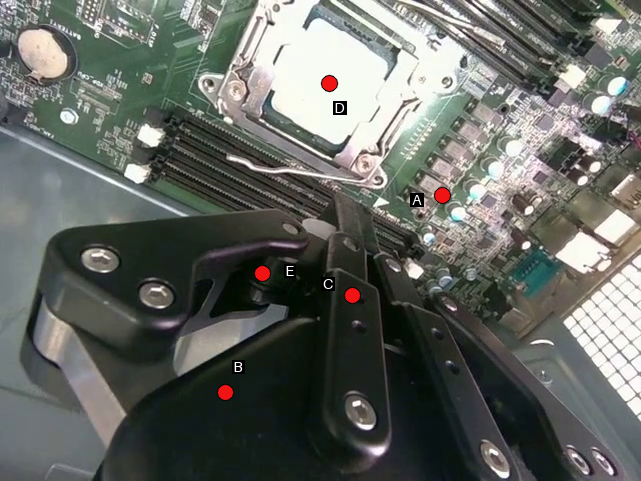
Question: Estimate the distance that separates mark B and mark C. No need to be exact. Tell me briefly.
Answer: roughly 4 cm

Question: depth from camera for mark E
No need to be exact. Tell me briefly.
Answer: 11 cm.

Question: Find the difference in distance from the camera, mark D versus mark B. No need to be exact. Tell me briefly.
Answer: By about 11 cm.

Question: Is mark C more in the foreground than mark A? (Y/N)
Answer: Y

